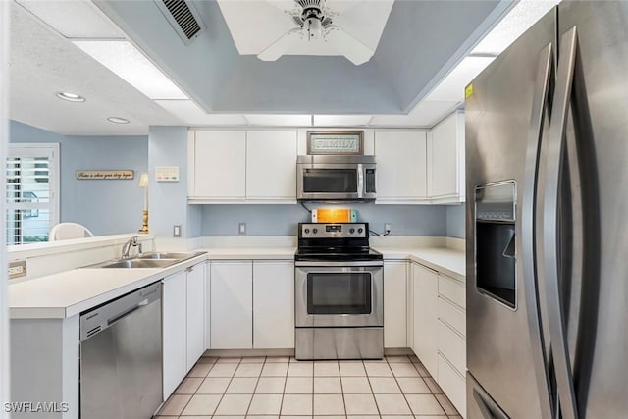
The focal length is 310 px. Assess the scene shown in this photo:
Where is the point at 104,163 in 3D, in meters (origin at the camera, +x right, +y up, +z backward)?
(-2.64, 0.58, -3.93)

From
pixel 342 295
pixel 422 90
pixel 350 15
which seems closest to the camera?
pixel 350 15

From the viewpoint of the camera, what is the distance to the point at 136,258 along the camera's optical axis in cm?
248

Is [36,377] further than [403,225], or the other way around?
[403,225]

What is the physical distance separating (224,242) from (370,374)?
1.87 meters

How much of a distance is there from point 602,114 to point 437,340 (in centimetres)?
187

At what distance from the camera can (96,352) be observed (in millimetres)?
1332

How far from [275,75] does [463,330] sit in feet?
7.73

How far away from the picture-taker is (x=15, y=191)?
13.0 ft

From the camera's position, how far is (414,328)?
258 cm

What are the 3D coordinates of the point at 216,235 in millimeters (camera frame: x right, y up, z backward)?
(-1030, -269, -3287)

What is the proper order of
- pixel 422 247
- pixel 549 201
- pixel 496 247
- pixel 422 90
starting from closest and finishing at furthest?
pixel 549 201
pixel 496 247
pixel 422 90
pixel 422 247

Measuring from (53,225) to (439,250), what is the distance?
4.62 metres

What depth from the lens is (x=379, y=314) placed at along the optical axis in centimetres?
265

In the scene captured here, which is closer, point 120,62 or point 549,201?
point 549,201

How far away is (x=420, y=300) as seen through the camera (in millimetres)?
2447

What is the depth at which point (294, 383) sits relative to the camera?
229 cm

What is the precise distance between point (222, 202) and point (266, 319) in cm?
115

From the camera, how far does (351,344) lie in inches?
104

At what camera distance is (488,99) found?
40.7 inches

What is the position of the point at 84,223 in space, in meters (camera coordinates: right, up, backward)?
(-2.90, -0.17, -3.94)

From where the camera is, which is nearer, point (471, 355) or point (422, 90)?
point (471, 355)

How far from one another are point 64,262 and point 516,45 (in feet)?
8.08
